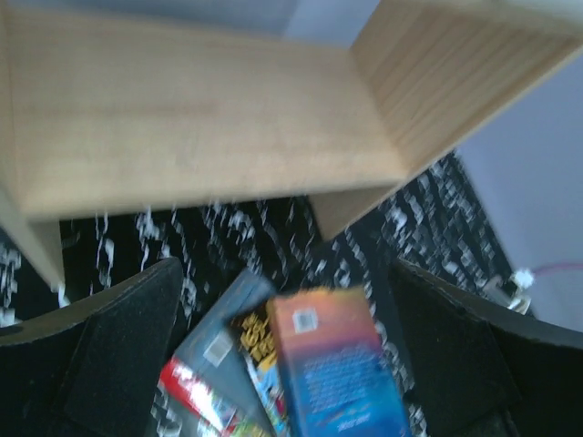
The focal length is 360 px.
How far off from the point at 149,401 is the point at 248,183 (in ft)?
0.76

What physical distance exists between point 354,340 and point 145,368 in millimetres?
393

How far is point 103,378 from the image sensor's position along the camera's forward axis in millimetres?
85

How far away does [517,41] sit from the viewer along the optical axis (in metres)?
0.29

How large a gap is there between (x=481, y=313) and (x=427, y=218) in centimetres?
66.2

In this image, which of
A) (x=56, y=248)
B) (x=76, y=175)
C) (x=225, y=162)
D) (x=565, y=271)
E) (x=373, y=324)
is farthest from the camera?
(x=565, y=271)

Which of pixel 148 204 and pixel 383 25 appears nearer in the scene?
pixel 148 204

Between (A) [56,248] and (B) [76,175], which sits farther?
(A) [56,248]

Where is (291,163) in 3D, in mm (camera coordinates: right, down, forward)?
(-1, -58, 355)

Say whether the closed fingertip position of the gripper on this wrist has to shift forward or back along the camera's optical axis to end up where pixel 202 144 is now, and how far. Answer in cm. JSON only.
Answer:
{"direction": "forward", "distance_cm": 17.3}

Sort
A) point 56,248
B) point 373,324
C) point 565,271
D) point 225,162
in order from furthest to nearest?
point 565,271 → point 373,324 → point 56,248 → point 225,162

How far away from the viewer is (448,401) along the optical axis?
0.10 m

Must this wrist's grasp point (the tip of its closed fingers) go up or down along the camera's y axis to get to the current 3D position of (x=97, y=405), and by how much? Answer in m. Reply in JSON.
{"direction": "down", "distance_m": 0.024}

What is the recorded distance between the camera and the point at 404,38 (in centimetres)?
38.6

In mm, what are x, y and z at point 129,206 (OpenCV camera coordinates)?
(-130, -12, 281)

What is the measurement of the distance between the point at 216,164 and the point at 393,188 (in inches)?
8.88

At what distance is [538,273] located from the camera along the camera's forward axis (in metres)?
0.73

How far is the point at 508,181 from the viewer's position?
76.3cm

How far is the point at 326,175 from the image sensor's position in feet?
1.20

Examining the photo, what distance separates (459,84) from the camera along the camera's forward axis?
33.9cm

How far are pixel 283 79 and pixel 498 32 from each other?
0.690 feet

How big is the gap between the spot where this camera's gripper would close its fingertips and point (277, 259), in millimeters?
399

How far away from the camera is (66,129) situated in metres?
0.28

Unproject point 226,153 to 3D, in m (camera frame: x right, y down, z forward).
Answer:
(-0.062, -0.063, 0.329)

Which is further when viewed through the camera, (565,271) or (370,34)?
(565,271)

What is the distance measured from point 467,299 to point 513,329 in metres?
0.02

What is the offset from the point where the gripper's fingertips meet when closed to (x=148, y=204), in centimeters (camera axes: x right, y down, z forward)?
(-11.5, -3.4, 13.9)
